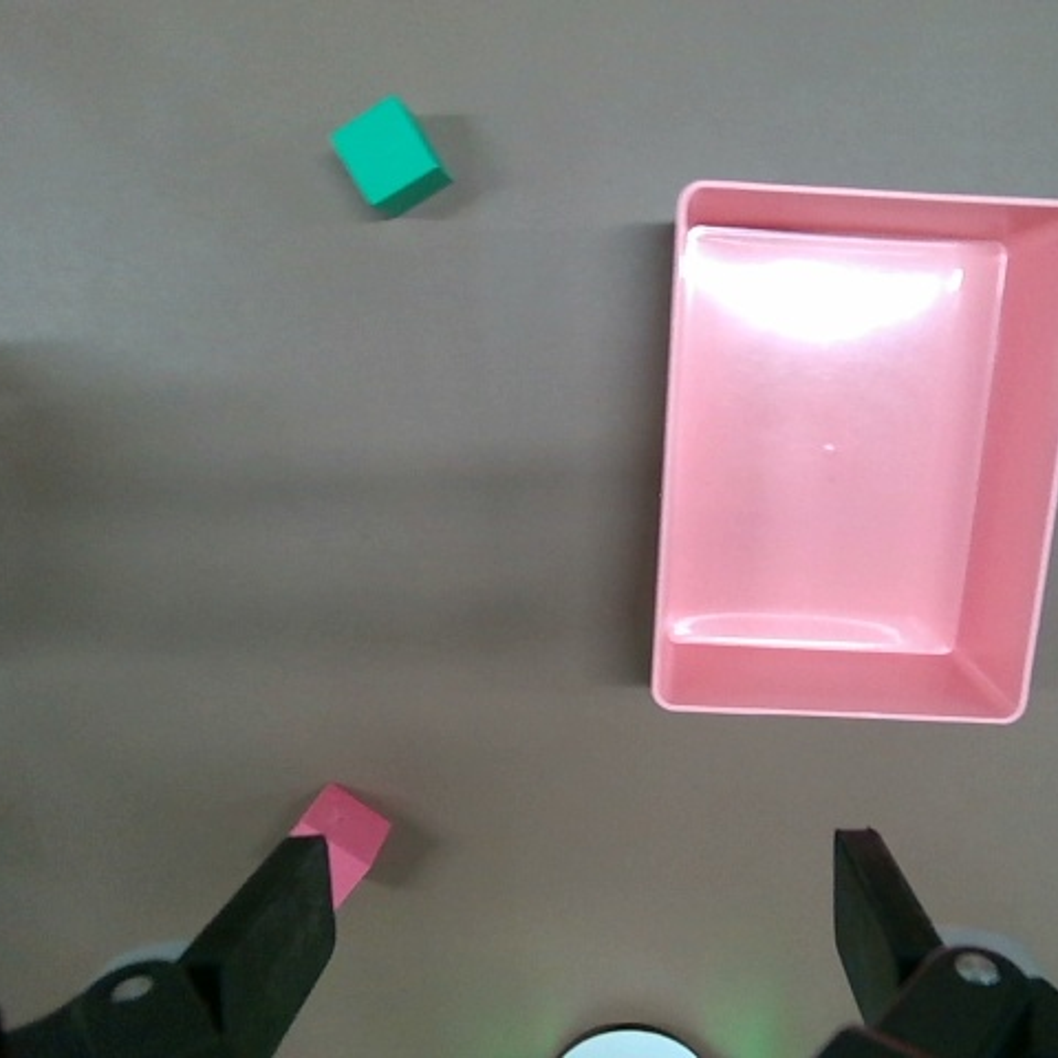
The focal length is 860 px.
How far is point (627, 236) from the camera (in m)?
0.58
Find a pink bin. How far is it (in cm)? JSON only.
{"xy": [1043, 474], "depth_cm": 52.9}
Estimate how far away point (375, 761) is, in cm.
66.5
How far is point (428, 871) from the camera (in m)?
0.69
